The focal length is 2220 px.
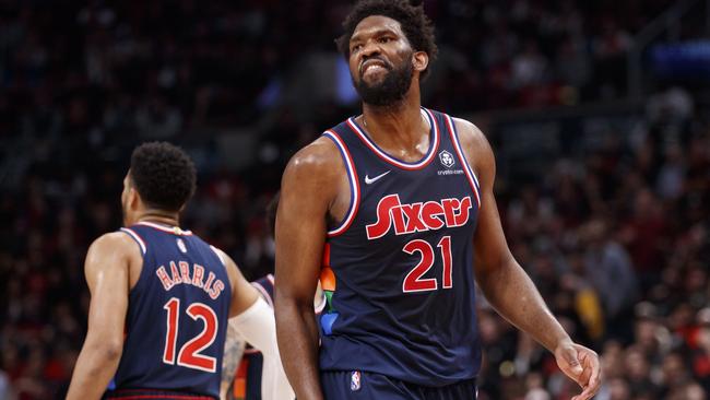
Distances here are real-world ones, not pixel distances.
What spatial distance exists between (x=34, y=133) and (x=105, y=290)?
30.2 m

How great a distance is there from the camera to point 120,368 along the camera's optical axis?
8.76m

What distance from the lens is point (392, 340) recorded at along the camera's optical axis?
7033 mm

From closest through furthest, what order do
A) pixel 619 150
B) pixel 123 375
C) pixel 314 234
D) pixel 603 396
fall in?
pixel 314 234
pixel 123 375
pixel 603 396
pixel 619 150

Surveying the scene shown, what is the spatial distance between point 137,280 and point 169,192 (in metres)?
0.73

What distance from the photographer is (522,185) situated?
29.8 m

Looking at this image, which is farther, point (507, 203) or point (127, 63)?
point (127, 63)

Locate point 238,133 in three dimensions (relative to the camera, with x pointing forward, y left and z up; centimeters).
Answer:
(3678, 193, 110)

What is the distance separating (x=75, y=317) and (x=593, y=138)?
7.42m

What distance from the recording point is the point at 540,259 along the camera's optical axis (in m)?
23.6

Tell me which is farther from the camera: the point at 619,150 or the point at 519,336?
the point at 619,150

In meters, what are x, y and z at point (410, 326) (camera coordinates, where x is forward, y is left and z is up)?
(7.08, -0.18, -0.40)

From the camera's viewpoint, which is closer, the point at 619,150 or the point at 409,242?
the point at 409,242

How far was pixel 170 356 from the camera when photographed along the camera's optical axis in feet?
29.4

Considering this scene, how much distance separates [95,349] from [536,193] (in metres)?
19.7

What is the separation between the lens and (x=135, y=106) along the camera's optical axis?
38.3m

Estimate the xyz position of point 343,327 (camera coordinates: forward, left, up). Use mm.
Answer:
(7126, 37, -409)

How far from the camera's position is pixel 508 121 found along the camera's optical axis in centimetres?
3187

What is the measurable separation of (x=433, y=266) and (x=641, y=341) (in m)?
12.7

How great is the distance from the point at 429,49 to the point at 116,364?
1.79 m

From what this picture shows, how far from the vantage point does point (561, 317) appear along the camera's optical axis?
69.5 feet

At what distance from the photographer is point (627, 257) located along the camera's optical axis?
24.2 m

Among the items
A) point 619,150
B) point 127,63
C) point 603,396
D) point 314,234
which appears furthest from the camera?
point 127,63
